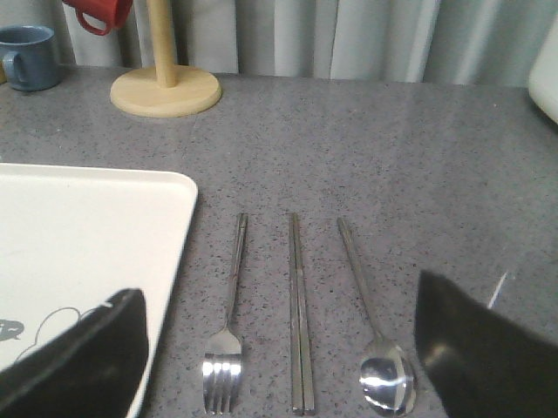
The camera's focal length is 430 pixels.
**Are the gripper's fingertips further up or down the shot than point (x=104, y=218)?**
down

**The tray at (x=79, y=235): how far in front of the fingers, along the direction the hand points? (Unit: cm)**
24.1 cm

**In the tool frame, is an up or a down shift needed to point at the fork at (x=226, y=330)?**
down

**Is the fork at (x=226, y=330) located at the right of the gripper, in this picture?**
no

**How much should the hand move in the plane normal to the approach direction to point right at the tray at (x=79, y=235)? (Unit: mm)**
175 mm left, 90 mm down

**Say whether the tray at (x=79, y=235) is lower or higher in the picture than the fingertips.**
higher

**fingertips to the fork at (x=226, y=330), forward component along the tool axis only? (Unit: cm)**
15.3 cm

